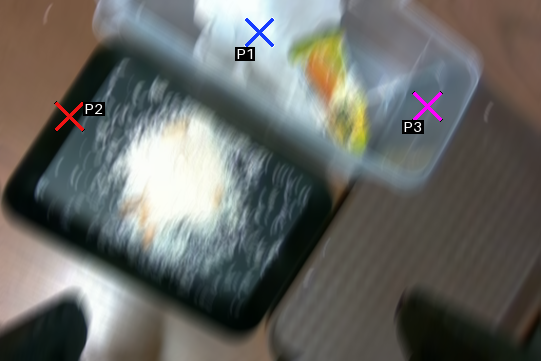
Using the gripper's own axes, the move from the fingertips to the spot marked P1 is two centimetres to the right, six centimetres up and twenty-nine centimetres forward.
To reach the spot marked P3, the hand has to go right.
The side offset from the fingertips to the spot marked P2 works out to seventeen centimetres to the left.
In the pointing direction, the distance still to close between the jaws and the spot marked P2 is twenty-six centimetres.
